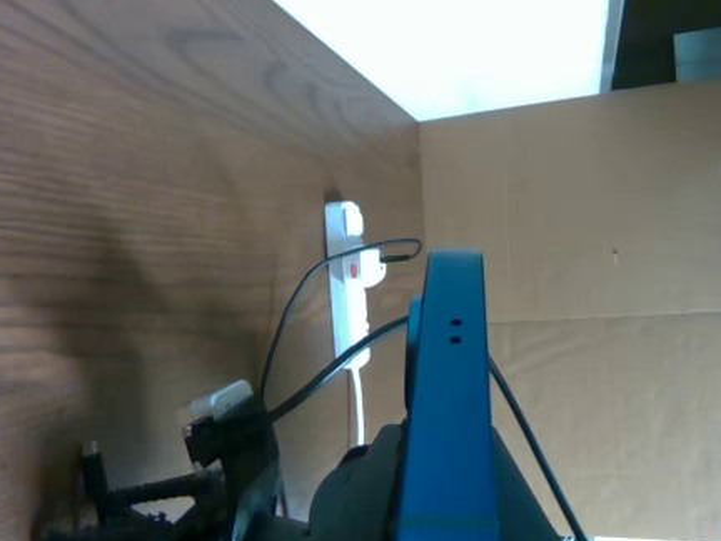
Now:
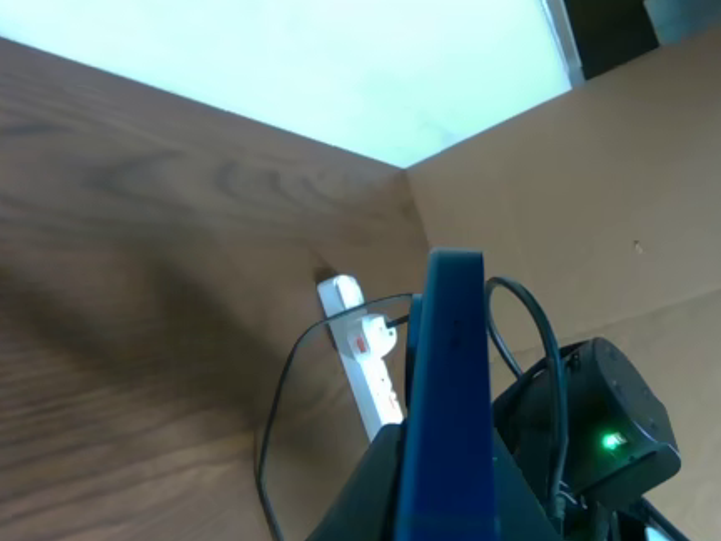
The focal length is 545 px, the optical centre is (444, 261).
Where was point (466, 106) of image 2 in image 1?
[501, 79]
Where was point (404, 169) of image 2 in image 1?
[419, 122]
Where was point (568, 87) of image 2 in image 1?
[595, 90]
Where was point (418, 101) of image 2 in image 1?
[460, 60]
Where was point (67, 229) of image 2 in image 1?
[137, 77]
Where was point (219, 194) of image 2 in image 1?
[265, 90]
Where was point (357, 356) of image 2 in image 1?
[347, 280]
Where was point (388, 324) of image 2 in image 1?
[381, 259]
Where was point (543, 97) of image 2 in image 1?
[570, 94]
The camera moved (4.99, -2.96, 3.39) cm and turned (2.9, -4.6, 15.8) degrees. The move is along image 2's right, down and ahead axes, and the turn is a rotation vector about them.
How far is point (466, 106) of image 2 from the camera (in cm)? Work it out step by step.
In image 1: (501, 79)
Lens distortion: small
Without the rotation = (501, 79) rotated by (-2.9, 4.6, -15.8) degrees = (496, 93)
Shift in x = 496 - 466 = 30 px
Pixels from centre = 496 - 444 = 52 px
Depth = (focal length × move right - pixels from centre × move ahead) / shift = (545 × 4.99 - 52 × 3.39) / 30 = (2719.55 - 176.28) / 30 = 2543.27 / 30 = 84.8 cm
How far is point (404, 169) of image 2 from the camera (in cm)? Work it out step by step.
In image 1: (419, 122)
Lens distortion: small
Without the rotation = (419, 122) rotated by (-2.9, 4.6, -15.8) degrees = (430, 157)
Shift in x = 430 - 404 = 26 px
Pixels from centre = 430 - 444 = -14 px
Depth = (focal length × move right - pixels from centre × move ahead) / shift = (545 × 4.99 - (-14) × 3.39) / 26 = (2719.55 - (-47.46)) / 26 = 2767.01 / 26 = 106.4 cm
